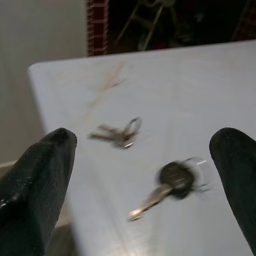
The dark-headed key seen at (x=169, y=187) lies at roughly 0.201m from the camera.
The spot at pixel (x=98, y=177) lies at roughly 0.208m from the camera.
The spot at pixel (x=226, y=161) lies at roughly 0.089m from the camera.
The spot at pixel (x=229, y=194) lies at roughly 0.088m from the camera.
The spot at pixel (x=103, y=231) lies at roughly 0.171m from the camera.
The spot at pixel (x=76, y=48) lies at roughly 0.777m from the camera.
